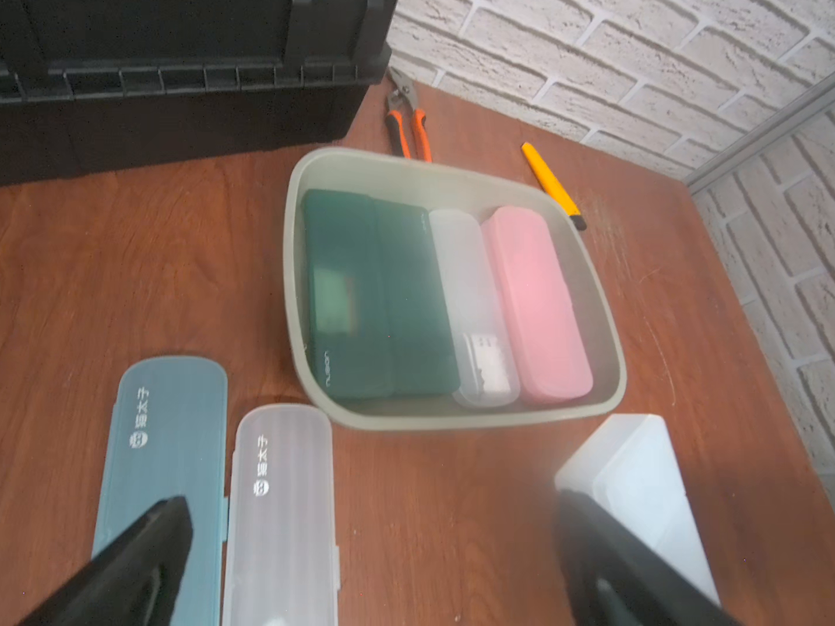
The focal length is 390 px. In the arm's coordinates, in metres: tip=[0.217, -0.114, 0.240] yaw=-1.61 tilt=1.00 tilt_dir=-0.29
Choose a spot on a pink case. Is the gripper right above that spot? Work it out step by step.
Pink case: at (556, 377)
Going straight down, the gripper lands at: (264, 509)
Error right in the image: about 0.268 m
Error up in the image: about 0.107 m
Image right, in the arm's axes = (cos(yaw), sin(yaw)) = (cos(-1.61), sin(-1.61)) = (-0.039, -0.999)
Image up, in the arm's axes = (-sin(yaw), cos(yaw)) = (0.999, -0.039)
Move = error right * image right + error up * image up = 0.268 * (-0.039, -0.999) + 0.107 * (0.999, -0.039) = (0.096, -0.272) m
Goal = tip + move = (0.217, -0.114) + (0.096, -0.272) = (0.313, -0.386) m
Length of the move = sqrt(0.096^2 + (-0.272)^2) = 0.288 m
Lined up (within 0.02 m)? 0.288 >= 0.02, so no
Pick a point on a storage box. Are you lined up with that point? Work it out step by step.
Storage box: at (389, 178)
Going straight down, the gripper lands at: (264, 509)
Error right in the image: about 0.093 m
Error up in the image: about 0.295 m
Image right, in the arm's axes = (cos(yaw), sin(yaw)) = (cos(-1.61), sin(-1.61)) = (-0.039, -0.999)
Image up, in the arm's axes = (-sin(yaw), cos(yaw)) = (0.999, -0.039)
Move = error right * image right + error up * image up = 0.093 * (-0.039, -0.999) + 0.295 * (0.999, -0.039) = (0.291, -0.104) m
Goal = tip + move = (0.217, -0.114) + (0.291, -0.104) = (0.508, -0.218) m
Length of the move = sqrt(0.291^2 + (-0.104)^2) = 0.309 m
Lined up (within 0.02 m)? 0.309 >= 0.02, so no
